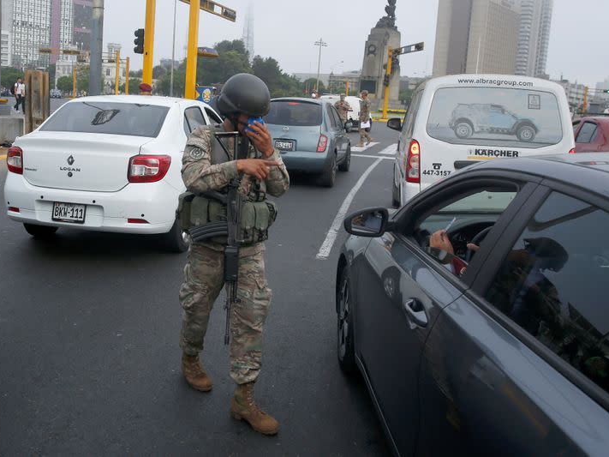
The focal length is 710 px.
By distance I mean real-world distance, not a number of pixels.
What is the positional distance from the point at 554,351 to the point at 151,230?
515 centimetres

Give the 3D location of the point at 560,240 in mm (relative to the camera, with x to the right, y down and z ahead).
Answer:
(783, 37, 2169)

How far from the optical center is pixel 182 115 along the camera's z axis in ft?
24.4

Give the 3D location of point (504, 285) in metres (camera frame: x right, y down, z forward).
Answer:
(0.65, 0.18, 2.31)

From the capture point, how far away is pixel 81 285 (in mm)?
6012

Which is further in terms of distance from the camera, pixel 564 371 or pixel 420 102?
pixel 420 102

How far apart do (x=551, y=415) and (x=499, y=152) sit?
596 centimetres

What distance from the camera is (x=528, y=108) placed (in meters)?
7.64

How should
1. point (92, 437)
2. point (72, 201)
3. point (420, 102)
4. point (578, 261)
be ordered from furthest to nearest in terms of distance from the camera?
1. point (420, 102)
2. point (72, 201)
3. point (92, 437)
4. point (578, 261)

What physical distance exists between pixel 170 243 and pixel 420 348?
16.0 feet

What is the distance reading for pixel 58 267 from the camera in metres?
6.53

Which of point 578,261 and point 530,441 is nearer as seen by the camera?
point 530,441

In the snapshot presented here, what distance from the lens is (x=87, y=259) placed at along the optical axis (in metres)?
6.86

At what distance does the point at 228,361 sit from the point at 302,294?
5.54 feet

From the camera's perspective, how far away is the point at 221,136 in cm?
360

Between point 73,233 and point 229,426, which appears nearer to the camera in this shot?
point 229,426

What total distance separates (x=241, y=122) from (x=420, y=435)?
1.82 metres

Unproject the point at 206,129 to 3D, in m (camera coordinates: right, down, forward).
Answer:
(-0.50, -0.51, 3.67)

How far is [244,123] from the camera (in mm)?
3587

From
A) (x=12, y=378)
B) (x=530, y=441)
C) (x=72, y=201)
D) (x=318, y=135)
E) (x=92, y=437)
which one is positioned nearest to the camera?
(x=530, y=441)

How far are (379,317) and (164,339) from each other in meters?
2.03

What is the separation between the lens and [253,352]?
3.61 m

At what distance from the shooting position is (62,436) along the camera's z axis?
11.2 ft
